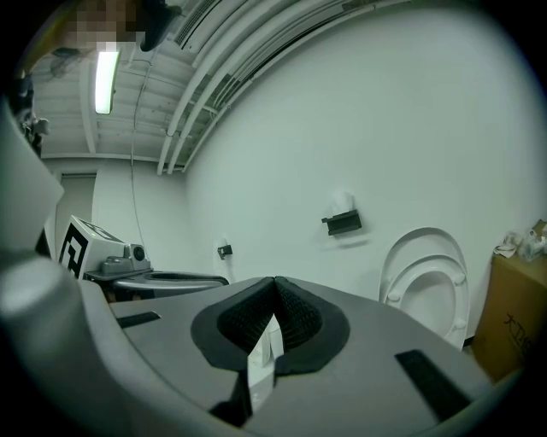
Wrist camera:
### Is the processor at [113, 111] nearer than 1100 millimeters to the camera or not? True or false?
processor not found

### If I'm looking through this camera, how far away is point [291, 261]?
about 840 millimeters

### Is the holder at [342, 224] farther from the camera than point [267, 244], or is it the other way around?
point [267, 244]

